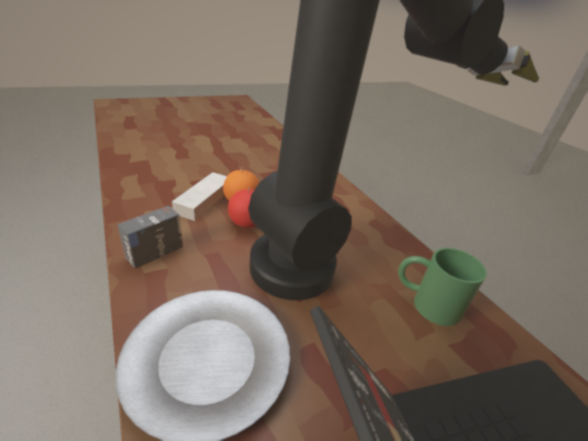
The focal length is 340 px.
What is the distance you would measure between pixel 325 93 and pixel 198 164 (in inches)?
20.47

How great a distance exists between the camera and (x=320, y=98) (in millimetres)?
360

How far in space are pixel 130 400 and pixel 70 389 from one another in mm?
1118

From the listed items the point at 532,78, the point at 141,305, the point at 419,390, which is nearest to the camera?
the point at 419,390

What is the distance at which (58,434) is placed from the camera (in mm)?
1073

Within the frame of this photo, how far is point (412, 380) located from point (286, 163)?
11.98 inches

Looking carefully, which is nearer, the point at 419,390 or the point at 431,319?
the point at 419,390

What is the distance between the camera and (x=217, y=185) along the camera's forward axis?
68.6cm

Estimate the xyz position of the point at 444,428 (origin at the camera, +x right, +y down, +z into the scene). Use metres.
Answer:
(0.157, 0.218, 0.356)

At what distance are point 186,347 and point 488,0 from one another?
639 mm

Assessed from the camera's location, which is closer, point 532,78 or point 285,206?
point 285,206

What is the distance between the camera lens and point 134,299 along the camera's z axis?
0.466m

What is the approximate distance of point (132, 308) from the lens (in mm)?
455

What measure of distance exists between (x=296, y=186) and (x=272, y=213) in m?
0.055

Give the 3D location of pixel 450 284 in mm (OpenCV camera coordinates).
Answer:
(205, 83, 445)

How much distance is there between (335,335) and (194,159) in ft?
2.247

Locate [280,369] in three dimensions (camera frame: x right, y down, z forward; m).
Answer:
(-0.015, 0.171, 0.390)

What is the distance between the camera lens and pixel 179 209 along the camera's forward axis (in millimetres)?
624

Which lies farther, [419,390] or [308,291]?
[308,291]

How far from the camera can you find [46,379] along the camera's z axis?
120.4cm

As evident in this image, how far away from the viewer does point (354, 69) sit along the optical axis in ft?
1.156

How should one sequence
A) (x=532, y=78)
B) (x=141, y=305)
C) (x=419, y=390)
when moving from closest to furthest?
(x=419, y=390) → (x=141, y=305) → (x=532, y=78)

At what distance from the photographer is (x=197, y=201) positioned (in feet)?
2.065
